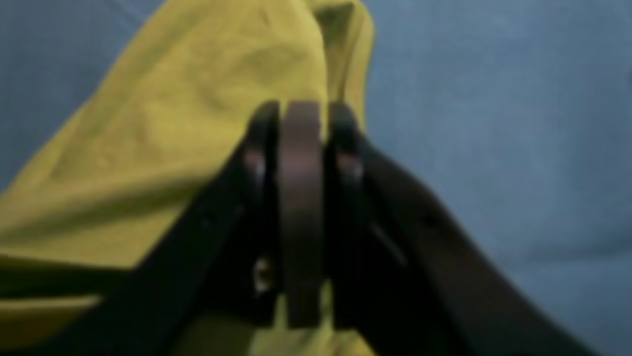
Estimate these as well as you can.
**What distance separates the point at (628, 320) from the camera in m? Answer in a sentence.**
It's 0.194 meters away.

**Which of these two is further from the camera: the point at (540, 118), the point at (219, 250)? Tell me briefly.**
The point at (540, 118), I'd say.

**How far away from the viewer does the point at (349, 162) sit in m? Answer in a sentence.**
Its depth is about 0.094 meters.

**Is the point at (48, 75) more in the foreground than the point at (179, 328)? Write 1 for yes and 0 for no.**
0

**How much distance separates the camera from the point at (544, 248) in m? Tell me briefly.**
0.202 meters or so.

